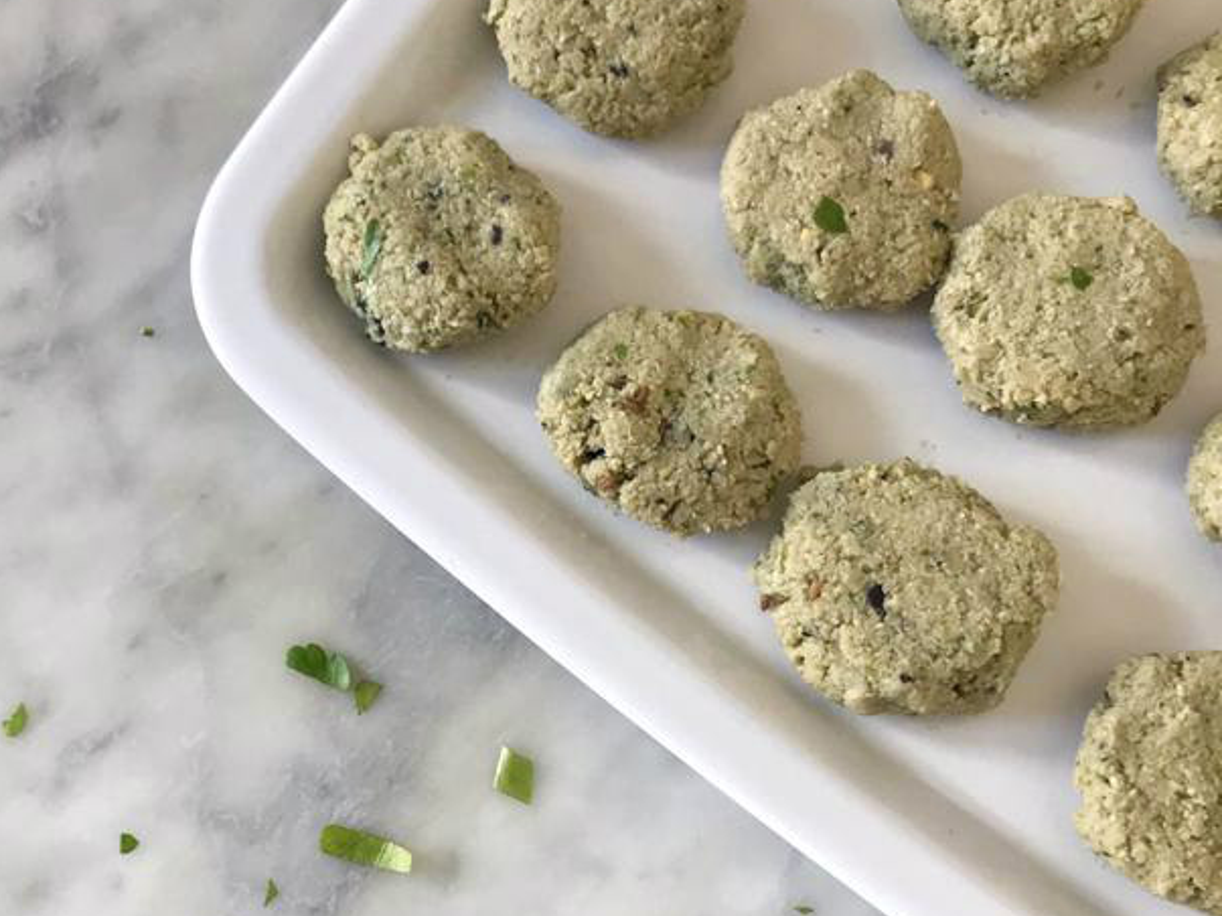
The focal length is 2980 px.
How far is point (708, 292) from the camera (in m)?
0.492
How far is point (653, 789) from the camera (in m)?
0.503
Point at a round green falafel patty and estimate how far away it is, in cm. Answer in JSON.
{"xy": [904, 590], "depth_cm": 46.9}
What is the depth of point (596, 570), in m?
0.487
